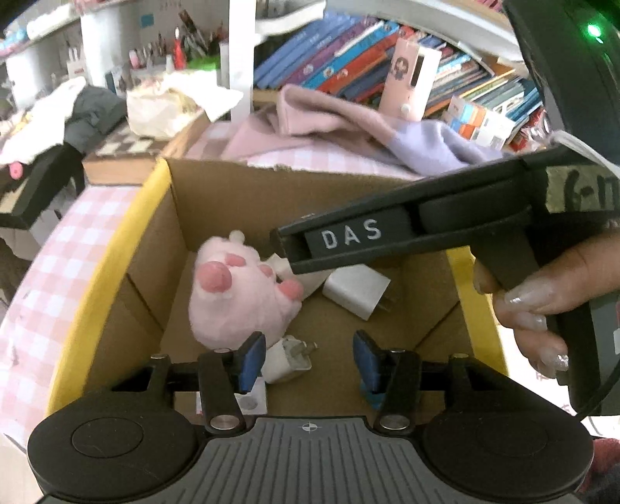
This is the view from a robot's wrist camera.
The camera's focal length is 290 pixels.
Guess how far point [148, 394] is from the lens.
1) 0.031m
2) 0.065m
2
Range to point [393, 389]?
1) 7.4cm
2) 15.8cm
1
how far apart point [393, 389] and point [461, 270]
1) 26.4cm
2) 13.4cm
2
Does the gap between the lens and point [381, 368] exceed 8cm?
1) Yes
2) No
1
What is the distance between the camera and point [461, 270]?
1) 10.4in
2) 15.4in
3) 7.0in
3
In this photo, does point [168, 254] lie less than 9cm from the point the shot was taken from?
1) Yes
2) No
2
